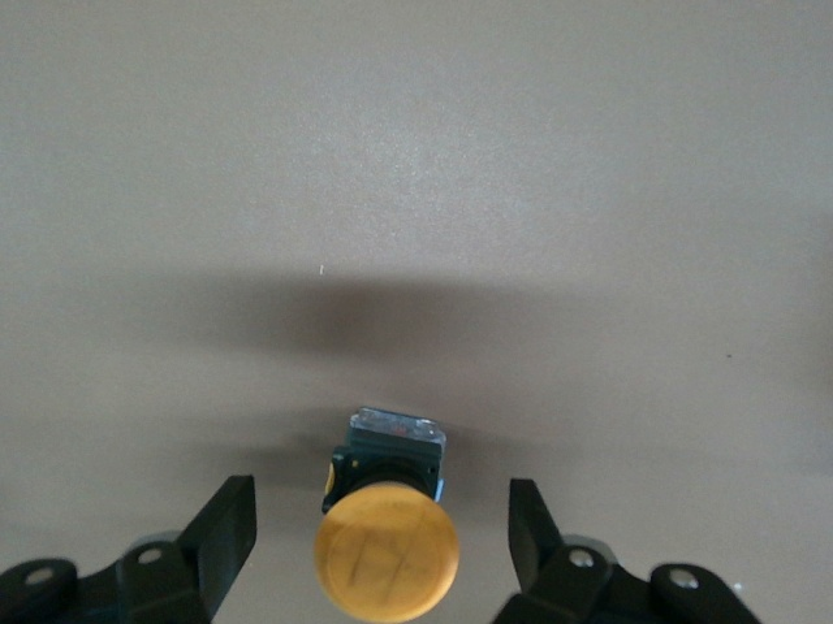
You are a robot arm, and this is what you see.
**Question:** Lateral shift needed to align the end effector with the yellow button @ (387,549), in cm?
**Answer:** right: 0.2

